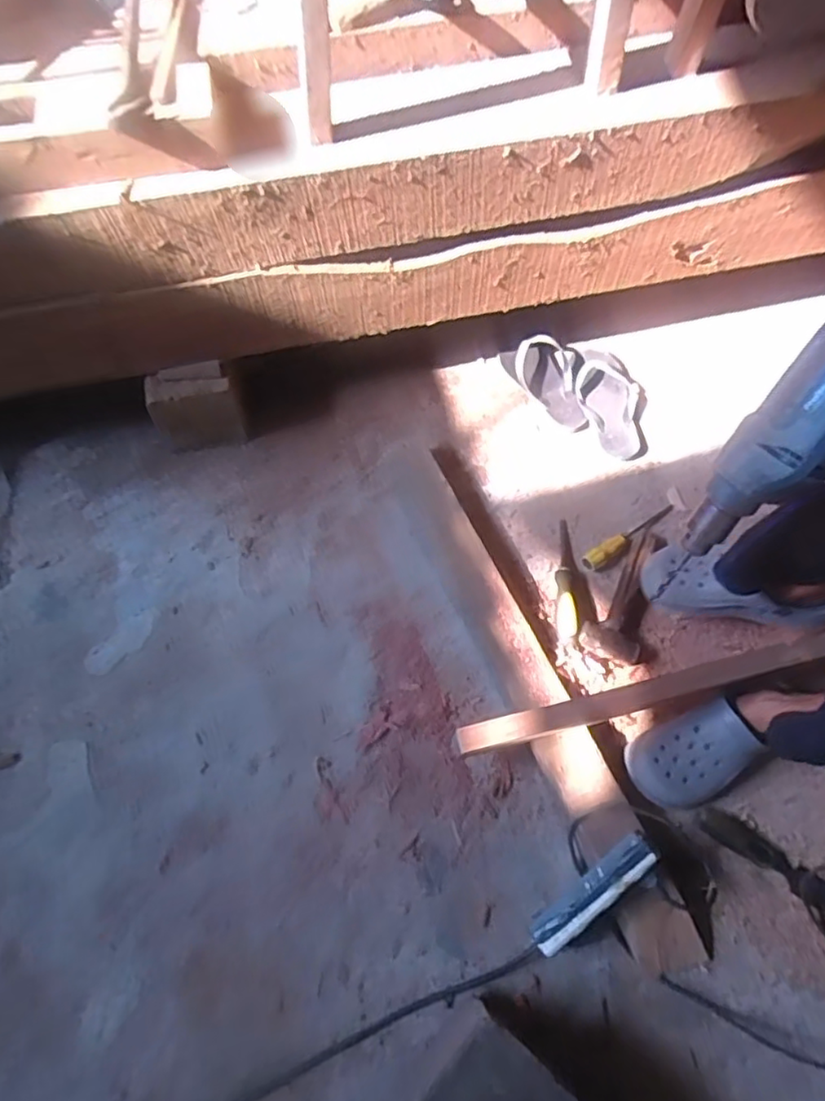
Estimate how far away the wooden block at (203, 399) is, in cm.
108.5
